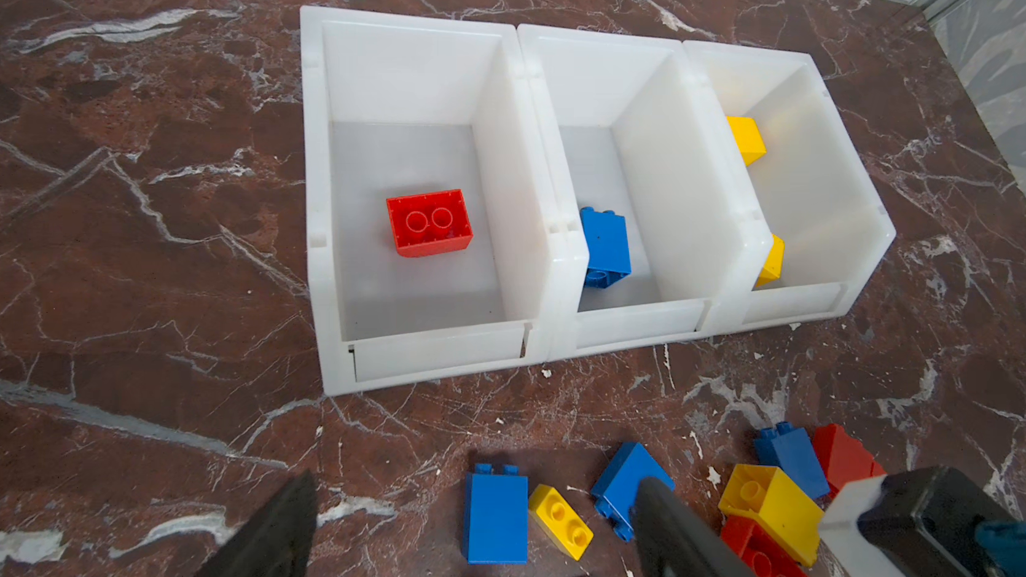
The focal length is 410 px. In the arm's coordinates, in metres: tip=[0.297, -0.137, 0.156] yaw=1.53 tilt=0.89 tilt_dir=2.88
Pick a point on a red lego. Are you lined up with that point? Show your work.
Red lego: pixel (428, 219)
Going straight down, the gripper lands at: (402, 471)
Offset right in the image: about 0.006 m
Offset up in the image: about 0.133 m
Image right, in the arm's axes = (cos(yaw), sin(yaw)) = (cos(1.53), sin(1.53)) = (0.041, 0.999)
Image up, in the arm's axes = (-sin(yaw), cos(yaw)) = (-0.999, 0.041)
Move = offset right * image right + offset up * image up = 0.006 * (0.041, 0.999) + 0.133 * (-0.999, 0.041) = (-0.133, 0.011) m
Goal = tip + move = (0.297, -0.137) + (-0.133, 0.011) = (0.164, -0.126) m
Length of the move = sqrt((-0.133)^2 + 0.011^2) = 0.133 m
Lined up (within 0.02 m)? 0.133 >= 0.02, so no
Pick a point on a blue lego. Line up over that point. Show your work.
Blue lego: pixel (633, 465)
Going straight down, the gripper lands at: (402, 471)
Offset right in the image: about 0.132 m
Offset up in the image: about 0.001 m
Image right, in the arm's axes = (cos(yaw), sin(yaw)) = (cos(1.53), sin(1.53)) = (0.041, 0.999)
Image up, in the arm's axes = (-sin(yaw), cos(yaw)) = (-0.999, 0.041)
Move = offset right * image right + offset up * image up = 0.132 * (0.041, 0.999) + 0.001 * (-0.999, 0.041) = (0.004, 0.132) m
Goal = tip + move = (0.297, -0.137) + (0.004, 0.132) = (0.301, -0.005) m
Length of the move = sqrt(0.004^2 + 0.132^2) = 0.132 m
Lined up to begin with (within 0.02 m)? 0.132 >= 0.02, so no
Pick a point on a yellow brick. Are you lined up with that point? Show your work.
Yellow brick: pixel (551, 511)
Going straight down, the gripper lands at: (402, 471)
Offset right in the image: about 0.076 m
Offset up in the image: about -0.018 m
Image right, in the arm's axes = (cos(yaw), sin(yaw)) = (cos(1.53), sin(1.53)) = (0.041, 0.999)
Image up, in the arm's axes = (-sin(yaw), cos(yaw)) = (-0.999, 0.041)
Move = offset right * image right + offset up * image up = 0.076 * (0.041, 0.999) + (-0.018) * (-0.999, 0.041) = (0.021, 0.075) m
Goal = tip + move = (0.297, -0.137) + (0.021, 0.075) = (0.318, -0.062) m
Length of the move = sqrt(0.021^2 + 0.075^2) = 0.078 m
Lined up (within 0.02 m)? 0.078 >= 0.02, so no
